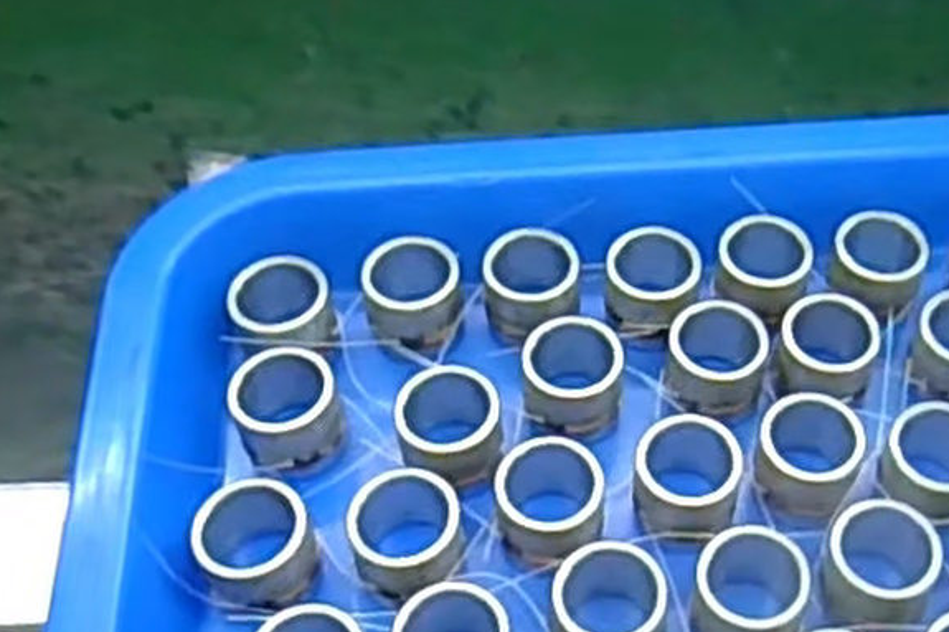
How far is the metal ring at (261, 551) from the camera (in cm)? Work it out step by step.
Opposite edges: (253, 477), (253, 609)
True size ≈ 3.0 cm
Size in the image = 609 - 477 = 132 px
Focal length ≈ 1290 px
Distance = focal length * true size / size in the image = 1290 * 3.0 / 132 = 29.3 cm
